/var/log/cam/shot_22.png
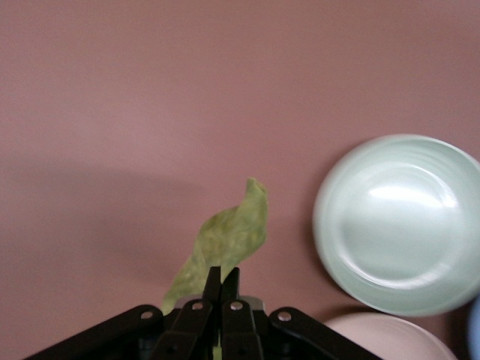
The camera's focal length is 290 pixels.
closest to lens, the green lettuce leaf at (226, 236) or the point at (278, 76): The green lettuce leaf at (226, 236)
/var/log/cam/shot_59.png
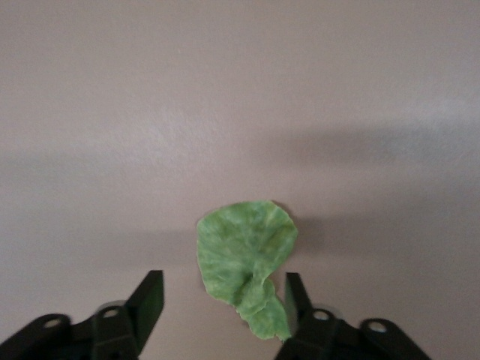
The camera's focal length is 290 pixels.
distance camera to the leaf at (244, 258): 26.3 centimeters
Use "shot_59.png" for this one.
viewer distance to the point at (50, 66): 26.2 centimeters
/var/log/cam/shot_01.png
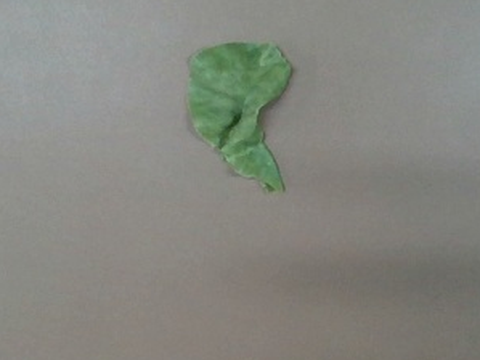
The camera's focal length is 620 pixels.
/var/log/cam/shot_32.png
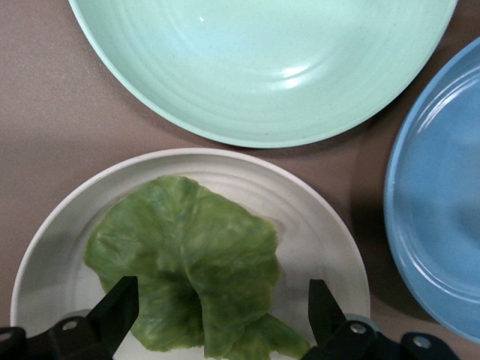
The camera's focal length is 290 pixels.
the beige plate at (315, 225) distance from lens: 16.7 centimeters
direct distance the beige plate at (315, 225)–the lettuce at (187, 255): 7.5 centimeters
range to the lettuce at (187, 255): 16.3 centimeters
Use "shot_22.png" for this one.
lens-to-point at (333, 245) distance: 32.8 centimeters
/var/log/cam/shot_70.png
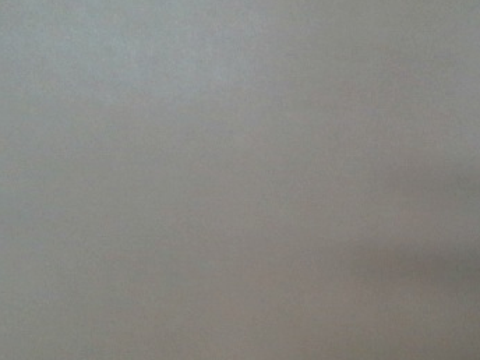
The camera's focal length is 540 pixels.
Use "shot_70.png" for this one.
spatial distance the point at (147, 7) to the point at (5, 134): 21.2 centimeters
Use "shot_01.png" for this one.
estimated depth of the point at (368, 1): 58.2 centimeters
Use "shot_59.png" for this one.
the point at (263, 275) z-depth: 25.9 centimeters
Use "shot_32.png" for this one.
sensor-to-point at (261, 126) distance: 15.7 centimeters
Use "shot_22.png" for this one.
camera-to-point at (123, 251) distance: 36.4 centimeters
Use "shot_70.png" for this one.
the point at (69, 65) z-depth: 61.5 centimeters
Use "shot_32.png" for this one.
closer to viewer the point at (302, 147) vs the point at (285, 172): The point at (285, 172)
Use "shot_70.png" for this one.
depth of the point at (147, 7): 59.4 centimeters
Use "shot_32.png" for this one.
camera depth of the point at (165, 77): 15.1 centimeters
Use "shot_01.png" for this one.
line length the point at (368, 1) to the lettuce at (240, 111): 15.4 centimeters
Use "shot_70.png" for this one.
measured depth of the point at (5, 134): 63.7 centimeters
